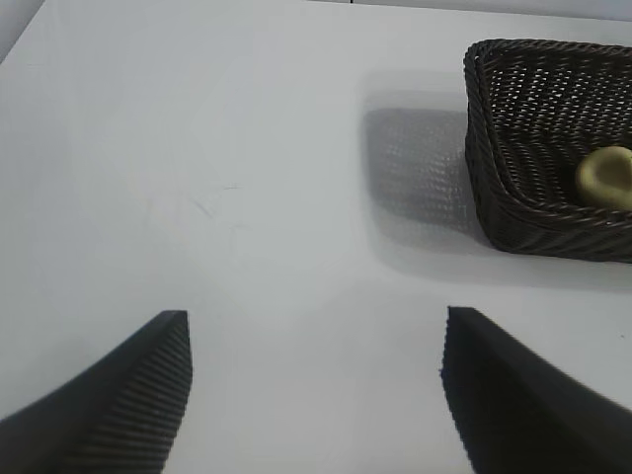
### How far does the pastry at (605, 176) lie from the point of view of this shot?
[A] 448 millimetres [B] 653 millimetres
A

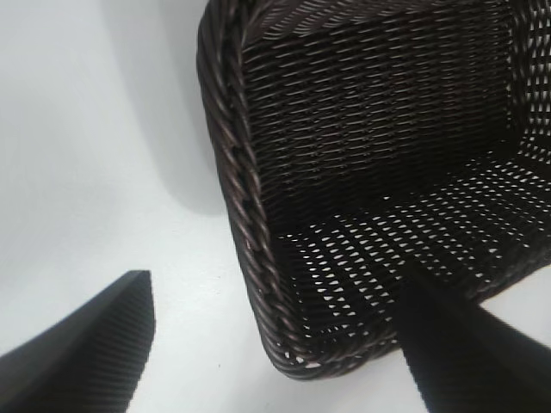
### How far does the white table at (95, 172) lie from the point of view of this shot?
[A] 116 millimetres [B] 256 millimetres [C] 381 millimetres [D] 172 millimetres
B

